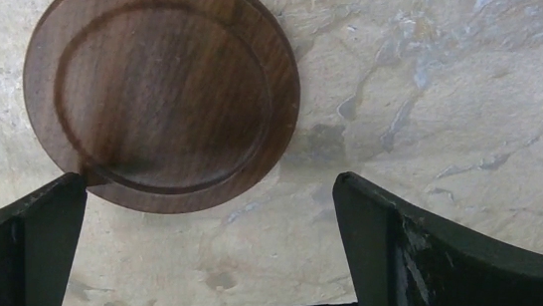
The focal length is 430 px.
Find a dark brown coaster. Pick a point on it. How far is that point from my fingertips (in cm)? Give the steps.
Where the fingertips would meet: pixel (209, 181), depth ≈ 15.0 cm
Dark brown coaster: pixel (162, 85), depth ≈ 13.8 cm
Forward = object depth - fingertip depth = 13.8 - 15.0 = -1.2 cm
Right of the fingertips ≈ -1.5 cm
Down from the fingertips ≈ -3.2 cm
Distance = √(forward² + right² + down²) = √((-1.2)² + (-1.5)² + (-3.2)²) = 3.7 cm
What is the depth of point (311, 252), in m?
0.18
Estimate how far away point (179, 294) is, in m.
0.20
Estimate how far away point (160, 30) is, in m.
0.13
